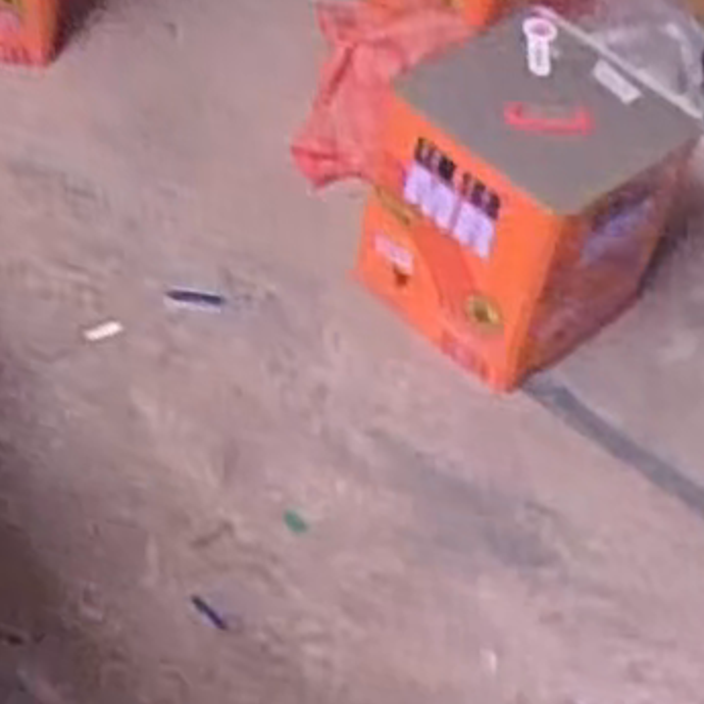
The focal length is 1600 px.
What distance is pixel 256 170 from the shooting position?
1753 millimetres

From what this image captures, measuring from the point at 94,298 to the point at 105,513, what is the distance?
0.262 meters

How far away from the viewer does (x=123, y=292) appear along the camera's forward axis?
161.9 centimetres

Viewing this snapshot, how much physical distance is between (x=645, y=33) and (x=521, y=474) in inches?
23.15

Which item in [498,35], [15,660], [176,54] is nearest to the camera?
[15,660]

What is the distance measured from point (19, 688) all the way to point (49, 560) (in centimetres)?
13.4

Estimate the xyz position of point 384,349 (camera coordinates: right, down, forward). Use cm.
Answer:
(3.3, -0.2, 162.4)

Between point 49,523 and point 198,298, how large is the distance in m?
0.318

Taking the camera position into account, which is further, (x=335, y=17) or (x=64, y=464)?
(x=335, y=17)

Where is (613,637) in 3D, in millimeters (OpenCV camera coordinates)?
(236, 259, 1458)

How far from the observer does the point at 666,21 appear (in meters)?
1.853

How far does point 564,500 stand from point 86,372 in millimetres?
479

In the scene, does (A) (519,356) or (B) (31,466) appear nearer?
(B) (31,466)

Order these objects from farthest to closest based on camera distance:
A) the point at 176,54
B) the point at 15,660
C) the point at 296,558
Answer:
the point at 176,54 > the point at 296,558 > the point at 15,660

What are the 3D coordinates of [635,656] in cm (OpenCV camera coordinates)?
(25.5, 27.4, 144.7)

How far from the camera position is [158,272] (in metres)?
1.669

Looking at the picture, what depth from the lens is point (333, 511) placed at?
1.499m

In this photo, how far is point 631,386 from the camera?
1.655 m

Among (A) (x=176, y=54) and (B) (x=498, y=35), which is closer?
(B) (x=498, y=35)

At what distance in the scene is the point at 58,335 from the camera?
157.3 cm

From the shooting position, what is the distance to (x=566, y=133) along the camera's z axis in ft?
5.284

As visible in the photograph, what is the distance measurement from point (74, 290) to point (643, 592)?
2.066 ft

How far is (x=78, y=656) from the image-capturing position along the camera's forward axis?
133.2 centimetres
